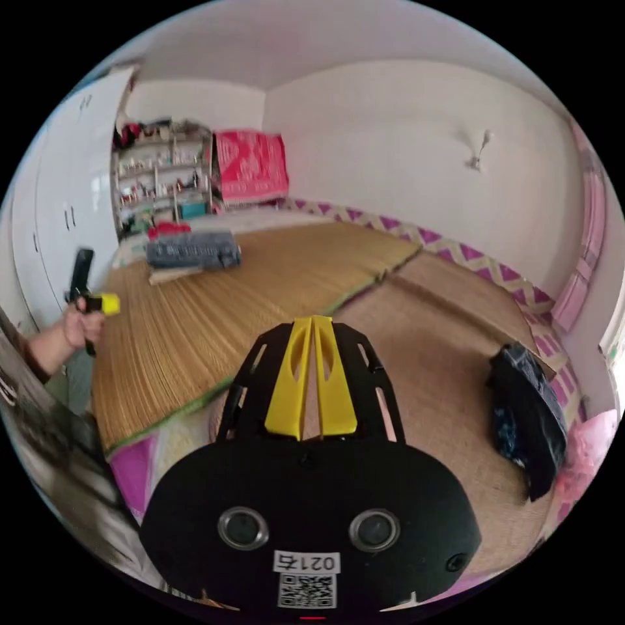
Operator: closest to cam between the spot at (251,183) and the spot at (455,245)?
Robot: The spot at (455,245) is closest.
Operator: Answer this for the image: the spot at (308,206) closer to the camera than the spot at (451,273)? True or false?
Robot: false
Operator: How much greater is the camera distance to the spot at (204,219) than to the spot at (444,233)?
Robot: By about 1.1ft.
Operator: What distance is the spot at (372,260) from the camera at?
Robot: I'd estimate 2.9ft.
Operator: Kindly provide the distance between the spot at (444,233) and the spot at (455,245).
Robot: That's roughly 0.5ft.
